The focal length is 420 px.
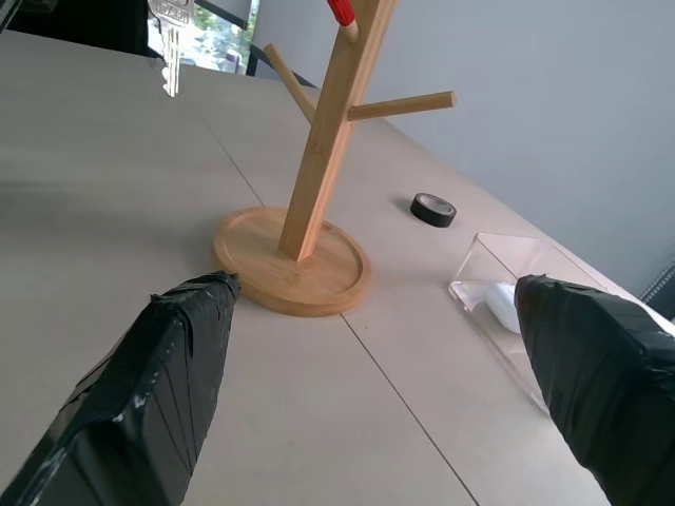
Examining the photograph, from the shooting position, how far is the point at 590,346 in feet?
0.239

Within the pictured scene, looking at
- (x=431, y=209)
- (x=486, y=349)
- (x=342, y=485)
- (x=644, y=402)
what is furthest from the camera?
(x=431, y=209)

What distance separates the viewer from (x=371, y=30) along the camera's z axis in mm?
237

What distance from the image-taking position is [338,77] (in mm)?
251

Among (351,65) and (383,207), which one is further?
(383,207)

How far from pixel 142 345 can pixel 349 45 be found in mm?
228

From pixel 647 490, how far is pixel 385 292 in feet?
0.979

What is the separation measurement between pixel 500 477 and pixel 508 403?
0.067m

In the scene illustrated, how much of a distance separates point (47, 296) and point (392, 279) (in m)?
0.263

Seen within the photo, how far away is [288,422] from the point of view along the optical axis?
0.739ft

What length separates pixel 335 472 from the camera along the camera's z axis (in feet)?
0.688

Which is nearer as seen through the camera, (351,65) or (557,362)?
(557,362)

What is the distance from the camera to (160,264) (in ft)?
0.975

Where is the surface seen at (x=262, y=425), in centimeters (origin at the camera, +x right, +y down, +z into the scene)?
(-3.6, 9.1, 21.9)

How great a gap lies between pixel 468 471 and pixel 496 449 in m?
0.029

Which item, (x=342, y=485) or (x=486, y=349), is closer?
(x=342, y=485)

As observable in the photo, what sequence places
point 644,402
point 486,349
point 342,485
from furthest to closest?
1. point 486,349
2. point 342,485
3. point 644,402

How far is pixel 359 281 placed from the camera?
0.340 metres

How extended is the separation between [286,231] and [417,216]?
24.0 cm

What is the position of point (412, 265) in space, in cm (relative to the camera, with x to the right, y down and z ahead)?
(8.1, 1.2, 41.2)

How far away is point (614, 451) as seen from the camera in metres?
0.067

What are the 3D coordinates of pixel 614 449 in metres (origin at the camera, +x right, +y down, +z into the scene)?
(0.046, 0.032, 0.067)

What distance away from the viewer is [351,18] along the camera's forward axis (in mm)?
231
